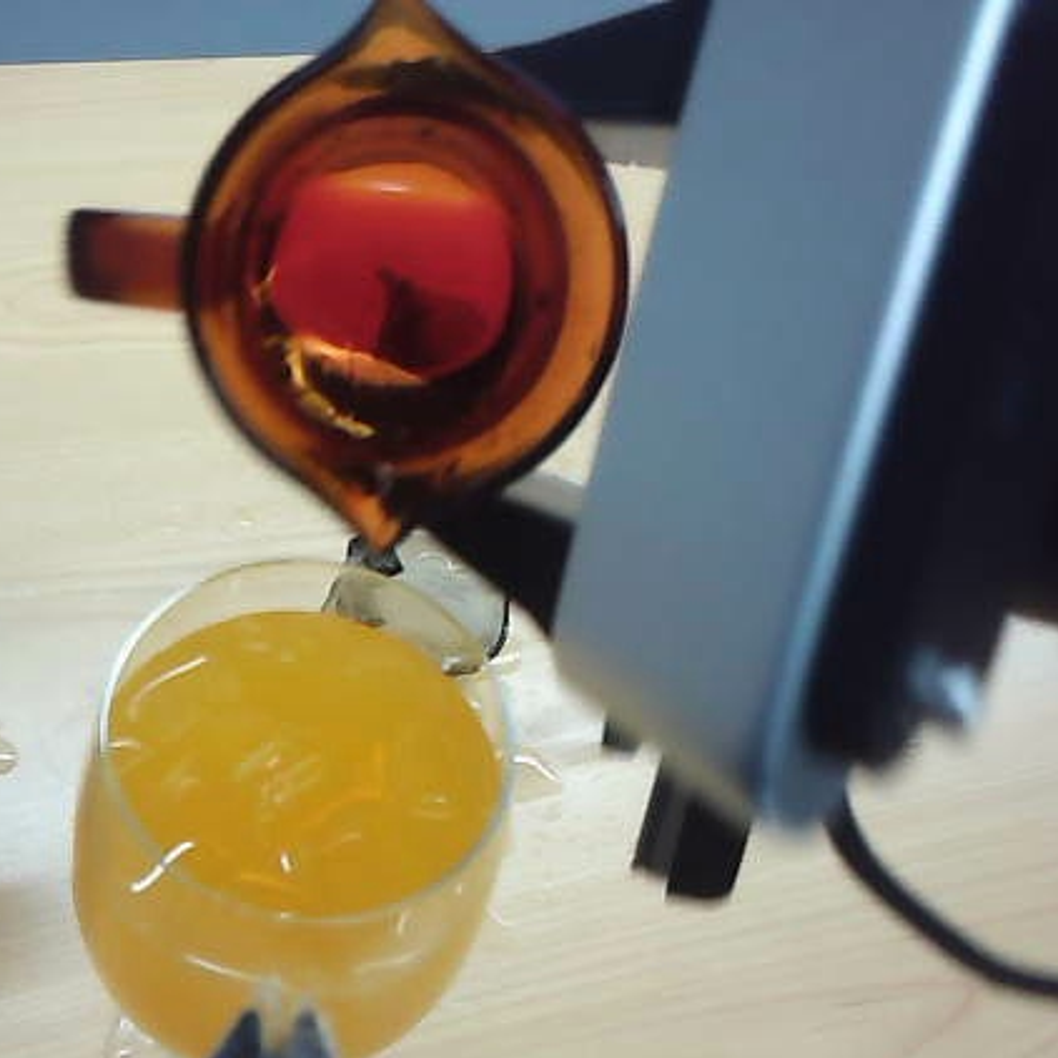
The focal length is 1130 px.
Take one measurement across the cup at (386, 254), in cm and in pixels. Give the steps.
Real size ≈ 5.8 cm
Edge pixels: (233, 425), (538, 86)
Apparent size = √((538 - 233)² + (425 - 86)²) = 456 px
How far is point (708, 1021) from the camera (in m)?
0.364
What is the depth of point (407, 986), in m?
0.185
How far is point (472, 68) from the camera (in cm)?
14.6
